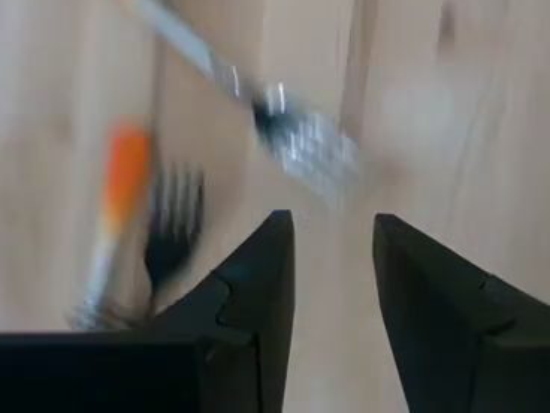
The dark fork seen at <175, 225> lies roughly 15.1 cm from the fingertips.
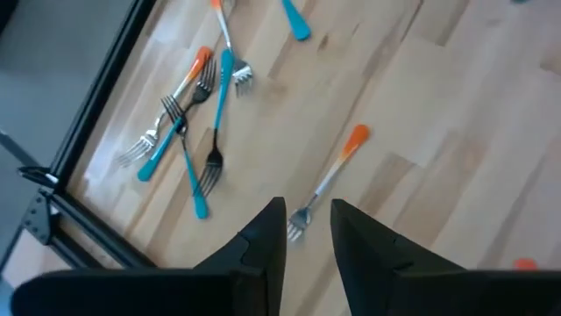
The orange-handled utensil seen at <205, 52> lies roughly 35.2 cm from the fingertips.
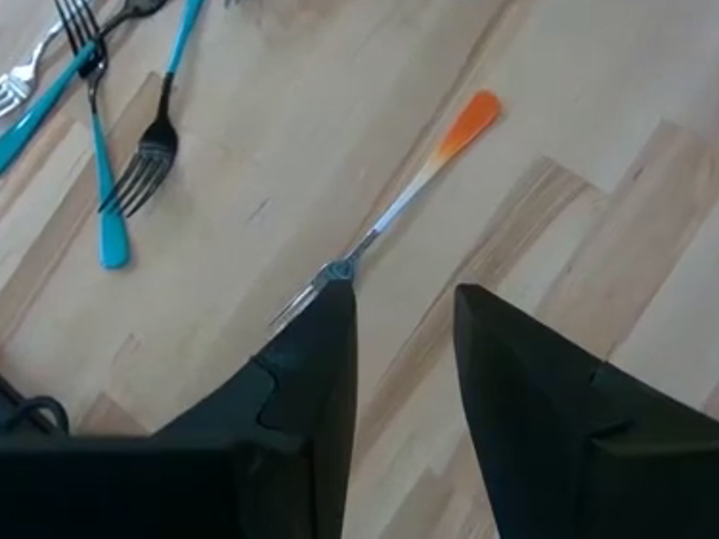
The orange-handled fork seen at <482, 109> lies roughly 24.4 cm from the fingertips.
